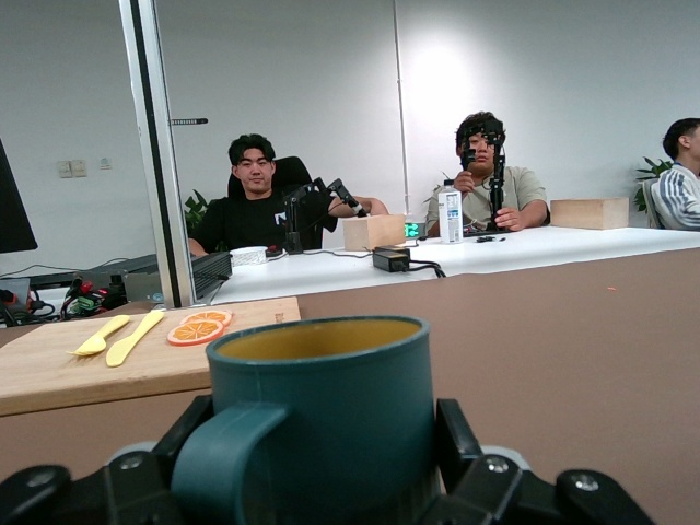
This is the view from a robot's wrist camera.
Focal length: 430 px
The distance of pixel (182, 311) from the cup @ (328, 406) is about 498 mm.
Of the cup @ (328, 406) and pixel (160, 316), the one farther from the camera is pixel (160, 316).
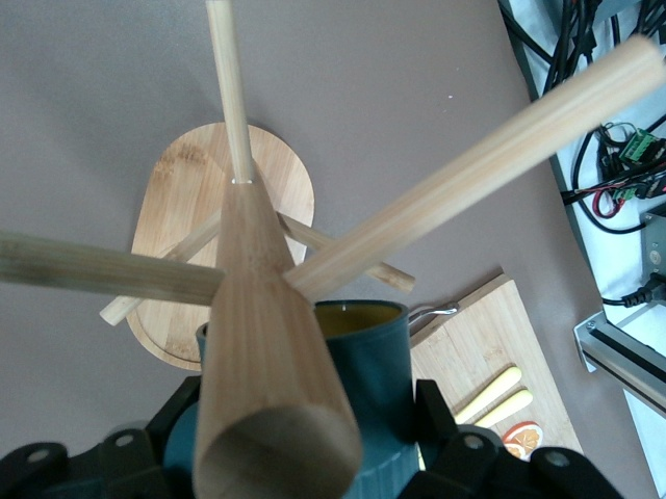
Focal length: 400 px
The distance of the rack peg @ (261, 343) from pixel (145, 142) is about 281 mm.
Of the rack peg @ (261, 343) and pixel (577, 173), the one farther from the camera is pixel (577, 173).
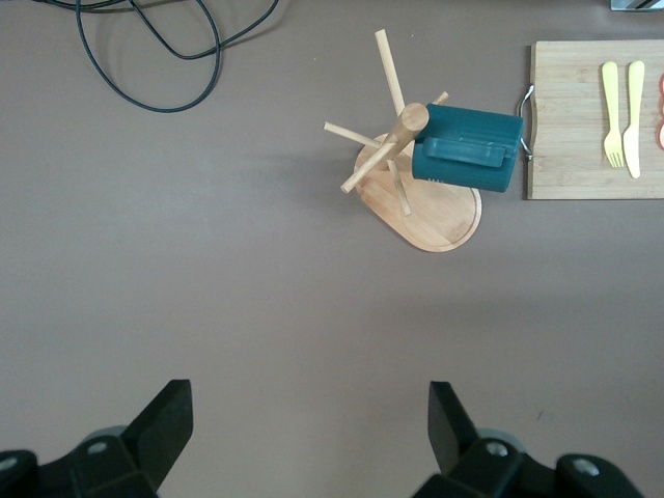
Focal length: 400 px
The distance of pixel (365, 205) from pixel (342, 251) is about 82 mm.
Of pixel (599, 77) and pixel (358, 175), the one farther from the camera is pixel (599, 77).
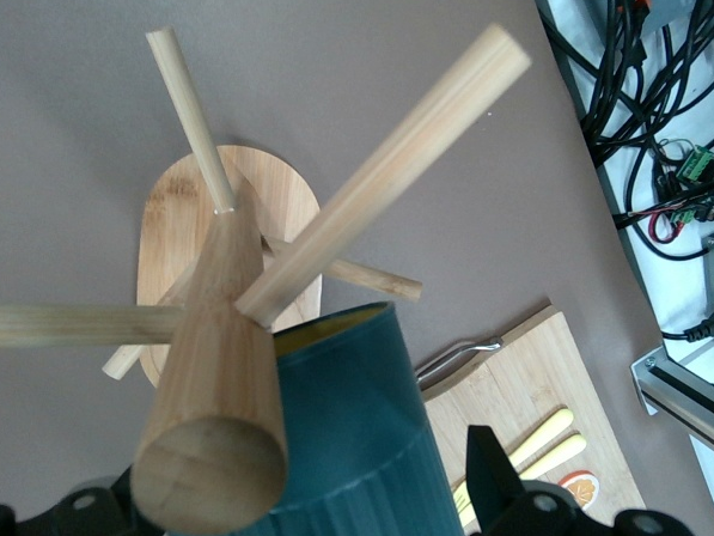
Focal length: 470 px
The distance of the cup @ (343, 445) from pixel (219, 528) is about 45 mm.
Of pixel (102, 495) and pixel (104, 266), the one farther from the camera is pixel (104, 266).
